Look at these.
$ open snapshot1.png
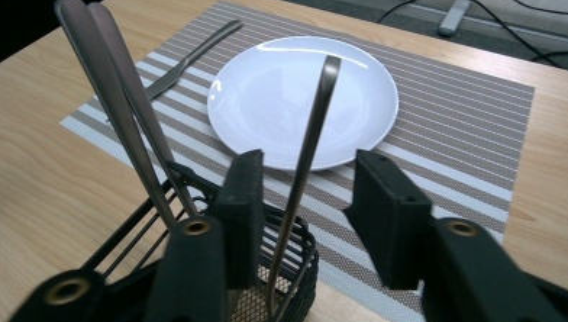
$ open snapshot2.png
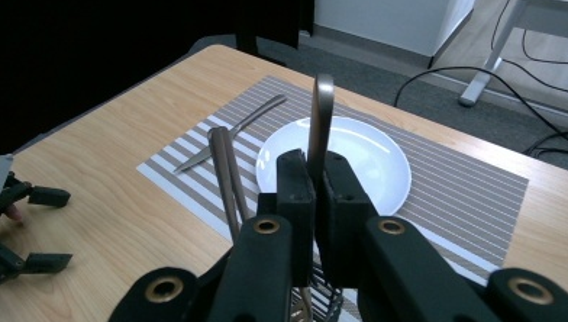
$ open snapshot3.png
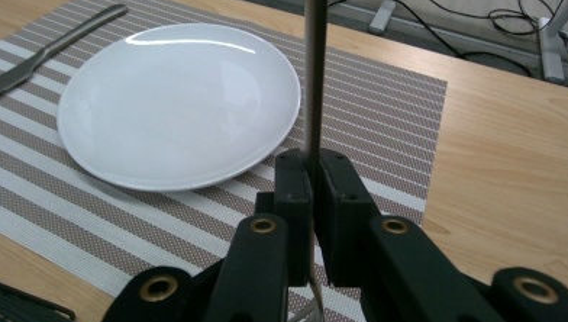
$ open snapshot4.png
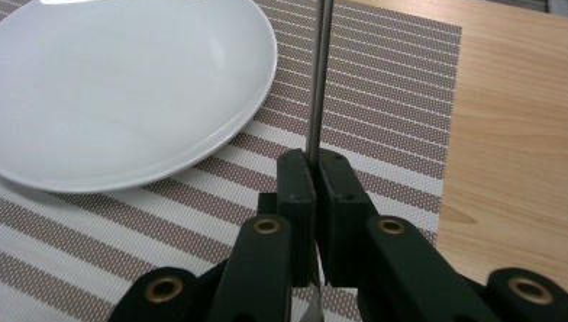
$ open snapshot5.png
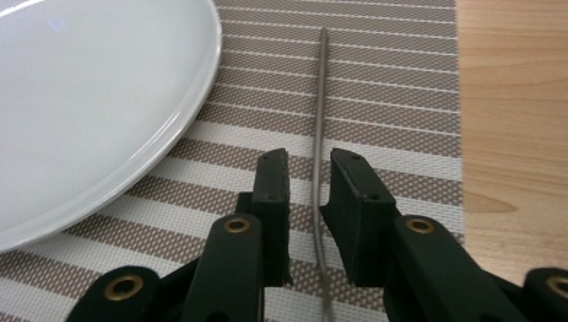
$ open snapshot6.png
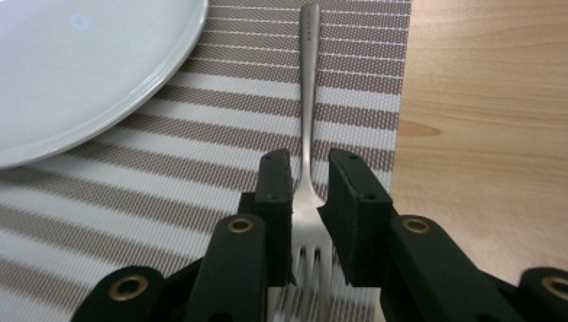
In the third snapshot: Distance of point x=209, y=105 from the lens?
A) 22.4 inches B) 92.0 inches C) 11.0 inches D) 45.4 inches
C
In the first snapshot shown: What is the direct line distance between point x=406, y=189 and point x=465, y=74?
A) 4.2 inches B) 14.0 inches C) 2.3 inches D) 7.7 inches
B
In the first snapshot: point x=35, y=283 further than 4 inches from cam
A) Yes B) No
A
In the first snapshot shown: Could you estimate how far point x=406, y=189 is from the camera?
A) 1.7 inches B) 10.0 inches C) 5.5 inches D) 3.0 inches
D
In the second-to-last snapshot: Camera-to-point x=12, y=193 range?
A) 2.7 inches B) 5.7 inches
B
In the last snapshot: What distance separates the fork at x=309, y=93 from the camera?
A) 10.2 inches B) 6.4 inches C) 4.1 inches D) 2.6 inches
B
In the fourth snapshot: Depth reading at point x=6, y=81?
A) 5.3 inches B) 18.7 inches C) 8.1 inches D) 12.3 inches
C
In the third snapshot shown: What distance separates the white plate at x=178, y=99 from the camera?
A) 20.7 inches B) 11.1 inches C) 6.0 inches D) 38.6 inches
B
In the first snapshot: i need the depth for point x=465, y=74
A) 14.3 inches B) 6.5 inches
A
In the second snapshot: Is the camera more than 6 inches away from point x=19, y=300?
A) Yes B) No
A
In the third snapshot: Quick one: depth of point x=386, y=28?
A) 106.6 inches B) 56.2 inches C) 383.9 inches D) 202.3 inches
B
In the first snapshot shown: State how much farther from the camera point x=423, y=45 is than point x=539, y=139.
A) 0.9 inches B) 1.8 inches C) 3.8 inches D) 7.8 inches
C
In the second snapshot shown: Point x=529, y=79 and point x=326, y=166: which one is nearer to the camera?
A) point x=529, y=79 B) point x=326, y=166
B
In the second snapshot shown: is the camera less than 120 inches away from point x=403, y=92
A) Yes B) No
A
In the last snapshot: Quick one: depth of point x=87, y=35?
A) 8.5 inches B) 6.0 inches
A
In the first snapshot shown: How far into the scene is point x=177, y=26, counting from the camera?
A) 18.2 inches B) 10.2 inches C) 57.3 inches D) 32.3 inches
A
